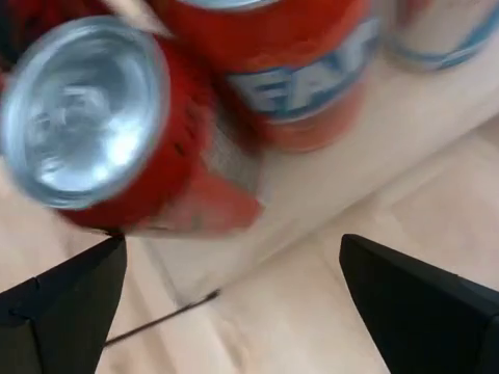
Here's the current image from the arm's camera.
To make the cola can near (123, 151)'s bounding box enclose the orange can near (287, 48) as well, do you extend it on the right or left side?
right

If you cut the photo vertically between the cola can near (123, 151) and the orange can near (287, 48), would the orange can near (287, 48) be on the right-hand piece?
yes

